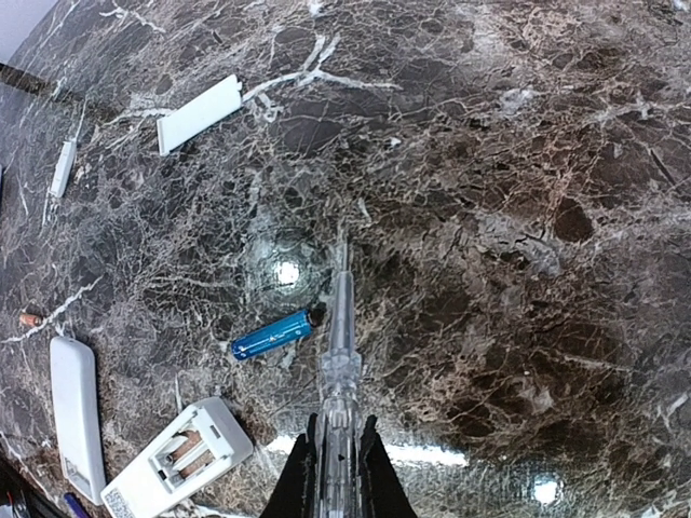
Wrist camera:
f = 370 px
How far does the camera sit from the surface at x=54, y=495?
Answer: Looking through the camera, the surface at x=54, y=495 is about 260 mm away.
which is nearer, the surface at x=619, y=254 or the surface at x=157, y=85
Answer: From the camera's viewpoint, the closer of the surface at x=619, y=254 and the surface at x=157, y=85 is the surface at x=619, y=254.
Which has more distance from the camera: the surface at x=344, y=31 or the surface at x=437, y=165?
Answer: Of the surface at x=437, y=165 and the surface at x=344, y=31, the more distant from the viewpoint is the surface at x=344, y=31.
